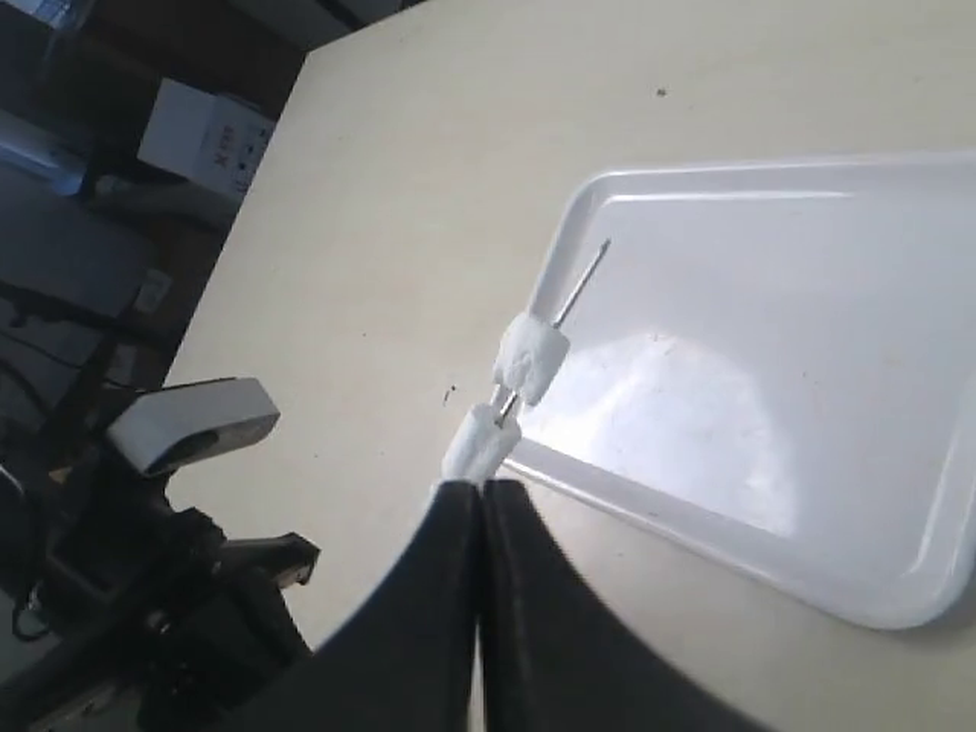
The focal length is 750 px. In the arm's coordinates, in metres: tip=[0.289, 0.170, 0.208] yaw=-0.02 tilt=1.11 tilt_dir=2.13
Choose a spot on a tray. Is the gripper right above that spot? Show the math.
Tray: at (760, 400)
Where the gripper would land: (962, 645)
Error right in the image ≈ -0.055 m
Error up in the image ≈ 0.105 m
Image right, in the arm's axes = (cos(yaw), sin(yaw)) = (cos(-0.02), sin(-0.02)) = (1.000, -0.020)
Image up, in the arm's axes = (-sin(yaw), cos(yaw)) = (0.020, 1.000)
Move = error right · image right + error up · image up = -0.055 · (1.000, -0.020) + 0.105 · (0.020, 1.000) = (-0.053, 0.106) m
Target = tip + move = (0.289, 0.170) + (-0.053, 0.106) = (0.236, 0.276) m
Length of the move = √((-0.053)² + 0.106²) = 0.119 m
Lined up (within 0.02 m)? 0.119 ≥ 0.02, so no
